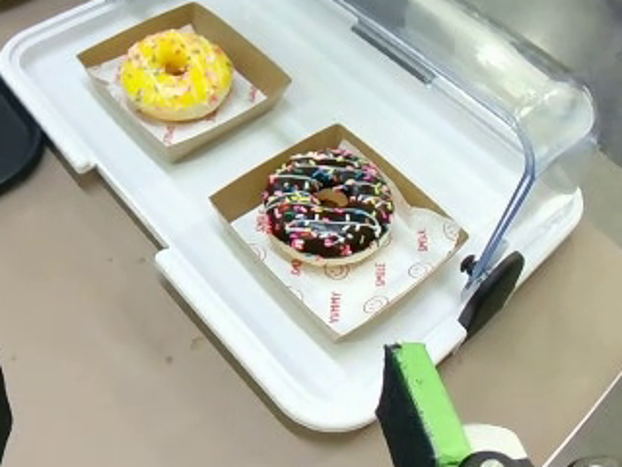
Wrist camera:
Query: Of the two, the yellow donut near column 173, row 76 and the sprinkled chocolate donut near column 325, row 199, which is closest to the camera? Answer in JSON.
Result: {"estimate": "sprinkled chocolate donut"}
Query: How wide is the yellow donut near column 173, row 76, for grasping purposes? Give it in centimeters. Answer in JSON.
Result: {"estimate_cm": 9.1}
Query: Jaw opening for the sprinkled chocolate donut near column 325, row 199? Give it in centimeters. Answer in JSON.
Result: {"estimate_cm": 9.0}
Query: how far is the yellow donut near column 173, row 76 from the sprinkled chocolate donut near column 325, row 199 in real life
Give it in centimeters. Answer in JSON.
Result: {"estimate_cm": 16.9}
